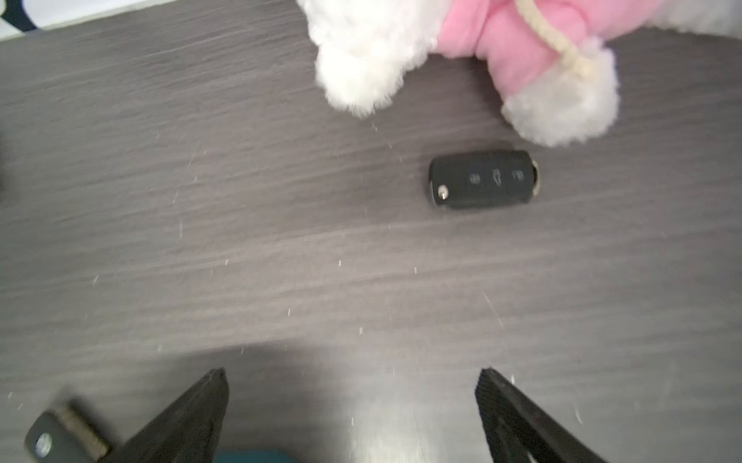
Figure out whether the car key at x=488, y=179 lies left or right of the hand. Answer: right
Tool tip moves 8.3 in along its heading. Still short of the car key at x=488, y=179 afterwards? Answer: No.
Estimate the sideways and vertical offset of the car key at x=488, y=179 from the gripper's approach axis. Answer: 3.2 in right, 1.6 in up.
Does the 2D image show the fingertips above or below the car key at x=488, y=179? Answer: Below.
